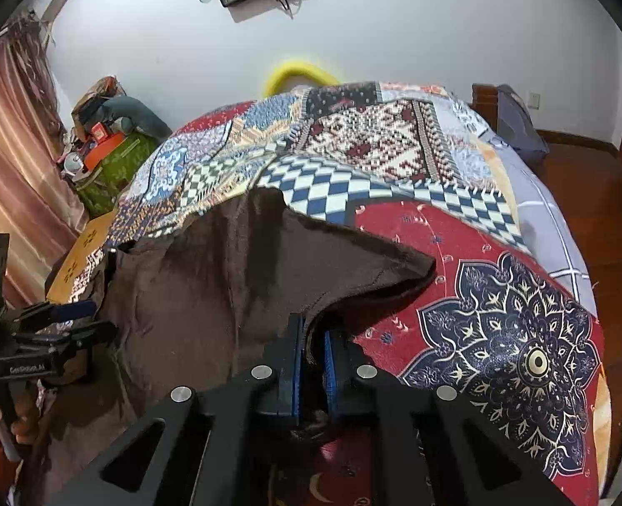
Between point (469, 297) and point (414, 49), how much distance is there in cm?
125.9

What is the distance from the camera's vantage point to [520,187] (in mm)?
209

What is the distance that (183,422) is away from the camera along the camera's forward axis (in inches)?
1.96

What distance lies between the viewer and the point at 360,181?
0.581 ft

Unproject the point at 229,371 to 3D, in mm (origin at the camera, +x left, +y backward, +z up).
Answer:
(44, -122, -63)

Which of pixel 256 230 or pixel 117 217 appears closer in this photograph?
pixel 256 230

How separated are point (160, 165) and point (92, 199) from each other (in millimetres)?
1348

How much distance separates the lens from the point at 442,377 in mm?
87

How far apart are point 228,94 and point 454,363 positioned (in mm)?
1476

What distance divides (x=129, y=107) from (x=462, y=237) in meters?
1.688

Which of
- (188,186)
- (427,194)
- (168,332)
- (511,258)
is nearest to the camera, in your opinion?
(511,258)

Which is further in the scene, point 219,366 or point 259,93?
point 259,93

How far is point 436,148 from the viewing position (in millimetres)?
279

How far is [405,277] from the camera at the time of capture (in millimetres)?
114

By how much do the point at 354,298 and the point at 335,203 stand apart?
3.09 inches

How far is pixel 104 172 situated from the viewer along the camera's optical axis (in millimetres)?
1060

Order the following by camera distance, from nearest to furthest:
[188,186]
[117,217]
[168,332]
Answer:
[168,332]
[188,186]
[117,217]

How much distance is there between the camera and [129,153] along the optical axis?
3.865ft

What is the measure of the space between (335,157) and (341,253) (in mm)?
222

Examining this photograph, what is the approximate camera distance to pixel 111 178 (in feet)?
3.625

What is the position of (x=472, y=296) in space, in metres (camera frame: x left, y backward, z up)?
(-0.073, -0.099, -0.019)

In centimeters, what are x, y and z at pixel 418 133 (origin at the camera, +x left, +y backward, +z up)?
(-14.6, -30.2, 16.3)

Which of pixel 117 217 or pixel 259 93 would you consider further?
pixel 259 93
